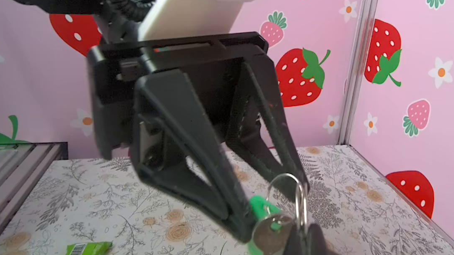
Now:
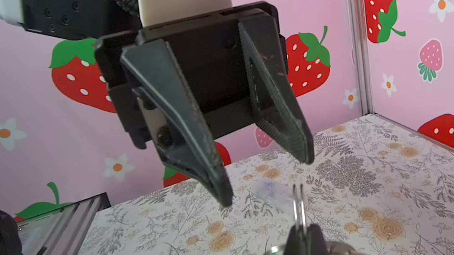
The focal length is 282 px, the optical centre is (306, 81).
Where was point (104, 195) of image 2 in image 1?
[65, 144]
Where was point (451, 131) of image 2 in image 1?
[416, 188]
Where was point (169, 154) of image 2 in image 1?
moved
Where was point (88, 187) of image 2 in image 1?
[50, 132]
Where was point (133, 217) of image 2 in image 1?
[91, 178]
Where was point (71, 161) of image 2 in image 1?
[42, 101]
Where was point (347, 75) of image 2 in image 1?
[335, 102]
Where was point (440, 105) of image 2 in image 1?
[413, 161]
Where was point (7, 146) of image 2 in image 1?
out of view
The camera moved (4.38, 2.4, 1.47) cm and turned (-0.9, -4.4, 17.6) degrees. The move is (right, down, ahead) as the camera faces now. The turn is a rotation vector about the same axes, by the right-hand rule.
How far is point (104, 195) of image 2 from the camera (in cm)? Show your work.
Same point in image 1: (65, 144)
Lens distortion: small, but non-square pixels can throw off triangulation
Depth ≈ 66.4 cm
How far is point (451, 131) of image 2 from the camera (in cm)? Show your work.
Same point in image 1: (416, 188)
Lens distortion: small, but non-square pixels can throw off triangulation
Depth ≈ 62.9 cm
